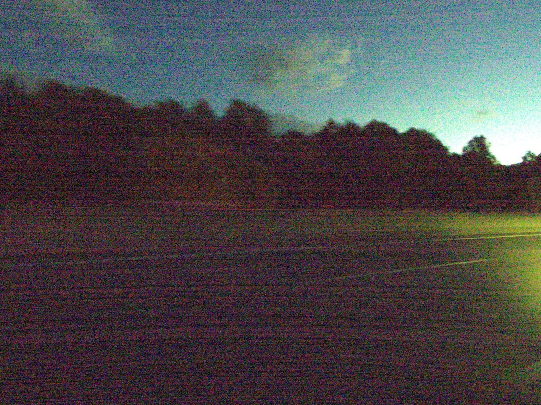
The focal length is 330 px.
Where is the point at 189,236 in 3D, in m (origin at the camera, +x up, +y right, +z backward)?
(-0.98, -2.49, -10.08)

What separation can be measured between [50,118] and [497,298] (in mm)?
53695

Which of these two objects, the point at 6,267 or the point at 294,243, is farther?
the point at 294,243

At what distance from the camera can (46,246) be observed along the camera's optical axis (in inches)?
318

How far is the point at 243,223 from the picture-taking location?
1110 cm

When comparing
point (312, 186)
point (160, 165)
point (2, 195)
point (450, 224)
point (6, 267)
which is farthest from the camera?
point (312, 186)

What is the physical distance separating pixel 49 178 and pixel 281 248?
161ft

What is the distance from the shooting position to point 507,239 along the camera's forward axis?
648 inches

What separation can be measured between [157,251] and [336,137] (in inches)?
2893

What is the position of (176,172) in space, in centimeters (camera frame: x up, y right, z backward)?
(294, -958, -3373)

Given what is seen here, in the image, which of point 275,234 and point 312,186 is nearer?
point 275,234

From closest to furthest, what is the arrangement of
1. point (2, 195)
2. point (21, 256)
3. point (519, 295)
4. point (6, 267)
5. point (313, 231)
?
1. point (519, 295)
2. point (6, 267)
3. point (21, 256)
4. point (313, 231)
5. point (2, 195)

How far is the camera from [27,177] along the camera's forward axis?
1717 inches

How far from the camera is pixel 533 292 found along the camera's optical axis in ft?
20.2

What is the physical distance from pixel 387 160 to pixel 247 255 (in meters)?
73.0

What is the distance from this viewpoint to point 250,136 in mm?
63622

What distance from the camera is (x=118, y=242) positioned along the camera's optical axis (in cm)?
896

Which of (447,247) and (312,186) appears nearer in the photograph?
(447,247)

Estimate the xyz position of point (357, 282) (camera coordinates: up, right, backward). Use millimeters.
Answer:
(-1485, 1685, -6472)

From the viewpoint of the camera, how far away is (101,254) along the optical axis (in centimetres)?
851

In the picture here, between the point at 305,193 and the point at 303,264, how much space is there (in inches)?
2338

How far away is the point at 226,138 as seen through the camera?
59.4 m

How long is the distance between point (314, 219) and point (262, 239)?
2459 millimetres
